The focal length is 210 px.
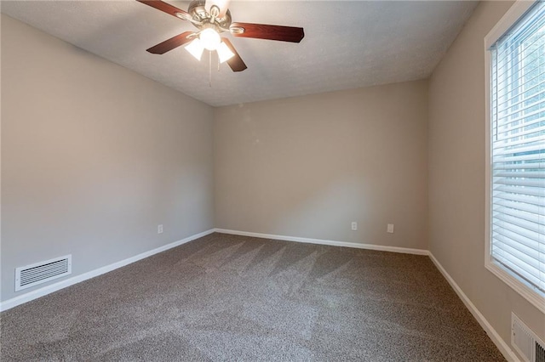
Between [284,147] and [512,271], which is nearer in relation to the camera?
[512,271]

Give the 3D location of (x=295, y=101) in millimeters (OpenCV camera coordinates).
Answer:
(382, -1347, 3584)

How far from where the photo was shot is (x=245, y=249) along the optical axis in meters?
3.26

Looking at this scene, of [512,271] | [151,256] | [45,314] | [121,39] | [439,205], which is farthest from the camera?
[151,256]

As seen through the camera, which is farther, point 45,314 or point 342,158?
point 342,158

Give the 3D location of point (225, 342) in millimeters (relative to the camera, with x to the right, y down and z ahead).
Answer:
(-322, 1100, 1444)

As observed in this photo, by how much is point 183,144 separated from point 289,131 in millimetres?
1797

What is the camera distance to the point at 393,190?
3.10 m

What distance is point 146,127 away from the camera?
294 centimetres

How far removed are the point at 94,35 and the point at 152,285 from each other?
8.27 feet

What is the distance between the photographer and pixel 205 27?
1.52 m

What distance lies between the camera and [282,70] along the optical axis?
2686 millimetres

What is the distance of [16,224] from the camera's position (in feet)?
6.07

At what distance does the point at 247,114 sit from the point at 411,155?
9.00ft

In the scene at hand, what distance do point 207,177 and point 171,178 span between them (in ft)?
2.64

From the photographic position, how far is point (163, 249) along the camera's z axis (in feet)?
10.4

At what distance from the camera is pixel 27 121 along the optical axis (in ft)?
6.23

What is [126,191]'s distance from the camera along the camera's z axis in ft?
8.87

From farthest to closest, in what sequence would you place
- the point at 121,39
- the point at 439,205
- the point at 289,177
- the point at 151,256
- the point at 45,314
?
the point at 289,177 > the point at 151,256 > the point at 439,205 > the point at 121,39 > the point at 45,314

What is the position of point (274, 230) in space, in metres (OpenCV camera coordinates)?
(0.04, 0.89, 3.77)

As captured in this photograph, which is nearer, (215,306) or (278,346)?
(278,346)

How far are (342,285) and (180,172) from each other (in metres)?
2.85

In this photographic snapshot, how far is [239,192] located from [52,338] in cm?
286
